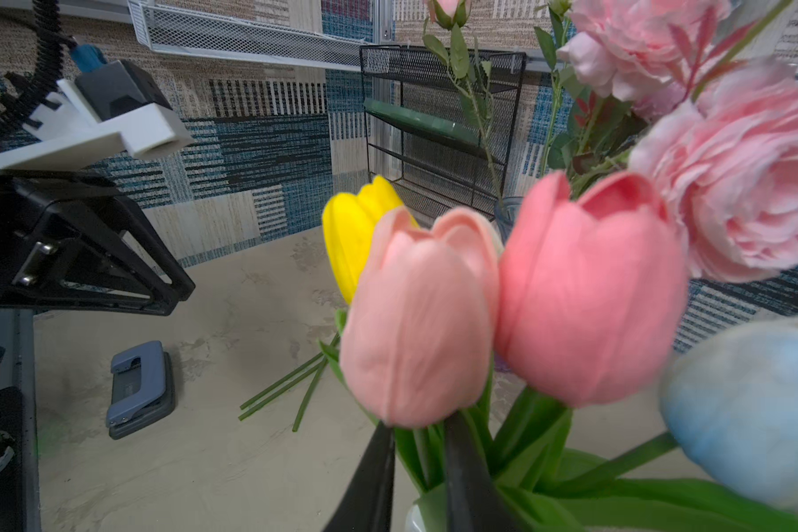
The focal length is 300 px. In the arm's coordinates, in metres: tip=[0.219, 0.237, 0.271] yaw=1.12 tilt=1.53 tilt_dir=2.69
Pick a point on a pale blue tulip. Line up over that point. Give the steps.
Pale blue tulip: at (759, 415)
Going straight down, the gripper lands at: (419, 462)
Error right in the picture: about 0.072 m
Error up in the picture: about -0.016 m, after correcting for the viewing angle (in raw pixels, the point is above the landing spot)
Picture right, in the arm's axes = (cos(yaw), sin(yaw)) = (cos(1.12), sin(1.12)) = (0.436, 0.900)
Picture up, in the arm's axes = (-sin(yaw), cos(yaw)) = (-0.900, 0.436)
Move = error right * picture right + error up * picture up = 0.072 * (0.436, 0.900) + (-0.016) * (-0.900, 0.436) = (0.046, 0.058) m
Target = tip + move = (0.219, 0.237) + (0.046, 0.058) = (0.265, 0.295) m
Length of the move = sqrt(0.046^2 + 0.058^2) = 0.074 m
Already lined up (within 0.02 m)? 0.074 >= 0.02, so no
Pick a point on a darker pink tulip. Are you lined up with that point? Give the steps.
Darker pink tulip: at (586, 295)
Going straight down, the gripper lands at: (419, 462)
Error right in the picture: about 0.025 m
Error up in the picture: about -0.015 m, after correcting for the viewing angle (in raw pixels, the point is above the landing spot)
Picture right, in the arm's axes = (cos(yaw), sin(yaw)) = (cos(1.12), sin(1.12)) = (0.436, 0.900)
Picture up, in the arm's axes = (-sin(yaw), cos(yaw)) = (-0.900, 0.436)
Move = error right * picture right + error up * picture up = 0.025 * (0.436, 0.900) + (-0.015) * (-0.900, 0.436) = (0.024, 0.016) m
Target = tip + move = (0.219, 0.237) + (0.024, 0.016) = (0.243, 0.253) m
Length of the move = sqrt(0.024^2 + 0.016^2) = 0.029 m
Lined up (within 0.02 m)? 0.029 >= 0.02, so no
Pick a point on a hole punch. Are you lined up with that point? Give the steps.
Hole punch: at (138, 391)
Going straight down, the gripper lands at: (419, 462)
Error right in the picture: about -0.325 m
Error up in the picture: about 0.184 m
Picture right, in the arm's axes = (cos(yaw), sin(yaw)) = (cos(1.12), sin(1.12)) = (0.436, 0.900)
Picture up, in the arm's axes = (-sin(yaw), cos(yaw)) = (-0.900, 0.436)
Move = error right * picture right + error up * picture up = -0.325 * (0.436, 0.900) + 0.184 * (-0.900, 0.436) = (-0.307, -0.212) m
Target = tip + move = (0.219, 0.237) + (-0.307, -0.212) = (-0.088, 0.025) m
Length of the move = sqrt((-0.307)^2 + (-0.212)^2) = 0.373 m
Lined up (within 0.02 m)? 0.373 >= 0.02, so no
